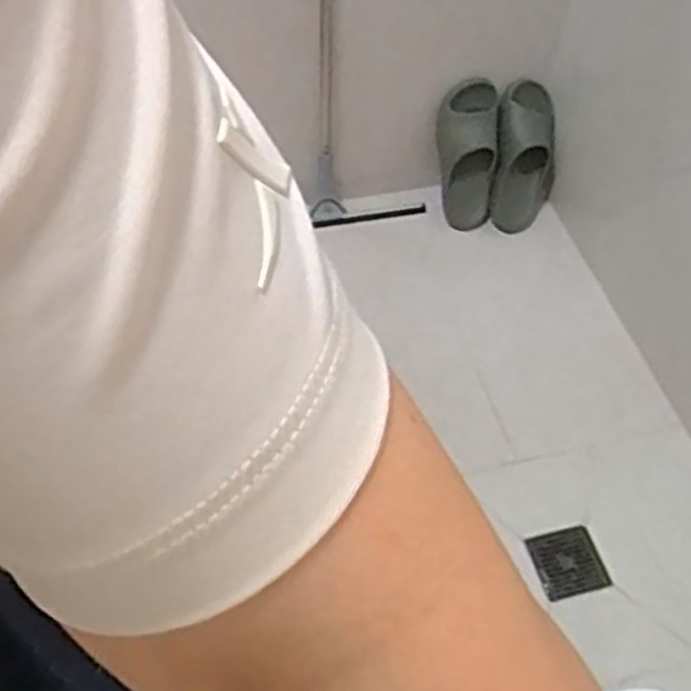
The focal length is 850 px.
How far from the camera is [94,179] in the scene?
0.113 m

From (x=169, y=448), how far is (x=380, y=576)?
1.68 inches

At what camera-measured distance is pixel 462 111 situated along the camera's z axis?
56.63 inches

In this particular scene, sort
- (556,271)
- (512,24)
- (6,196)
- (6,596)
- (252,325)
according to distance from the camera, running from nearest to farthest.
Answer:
(6,196)
(252,325)
(6,596)
(512,24)
(556,271)

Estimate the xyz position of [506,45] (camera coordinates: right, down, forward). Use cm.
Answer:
(26.7, -49.7, 140.0)

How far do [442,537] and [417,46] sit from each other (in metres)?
1.416

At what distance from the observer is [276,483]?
0.133 meters

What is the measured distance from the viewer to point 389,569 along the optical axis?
0.466 feet

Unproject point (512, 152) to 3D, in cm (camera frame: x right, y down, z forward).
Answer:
(29.1, -33.5, 147.3)

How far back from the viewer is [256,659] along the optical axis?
0.473 ft

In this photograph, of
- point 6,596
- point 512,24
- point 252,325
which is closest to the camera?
point 252,325

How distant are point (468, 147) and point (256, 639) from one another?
4.643 ft

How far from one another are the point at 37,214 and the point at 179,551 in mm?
54

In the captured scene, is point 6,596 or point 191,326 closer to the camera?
point 191,326

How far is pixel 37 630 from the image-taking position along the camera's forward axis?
1.976ft

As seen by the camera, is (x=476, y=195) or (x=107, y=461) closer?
(x=107, y=461)

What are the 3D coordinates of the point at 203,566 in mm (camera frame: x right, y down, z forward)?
(-22, 34, 131)

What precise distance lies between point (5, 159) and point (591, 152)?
1445mm

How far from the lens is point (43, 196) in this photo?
11.0 centimetres

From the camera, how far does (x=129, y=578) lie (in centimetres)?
13.2

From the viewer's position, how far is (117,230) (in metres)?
0.116

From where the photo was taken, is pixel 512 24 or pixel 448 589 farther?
pixel 512 24

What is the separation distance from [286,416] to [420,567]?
0.036m
